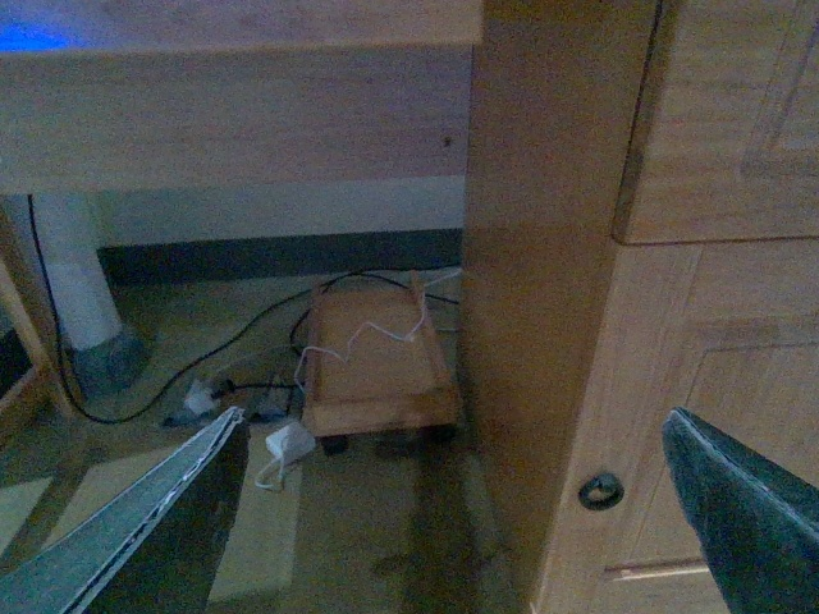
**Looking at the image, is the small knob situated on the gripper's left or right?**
right

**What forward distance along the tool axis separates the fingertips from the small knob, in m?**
0.249 m

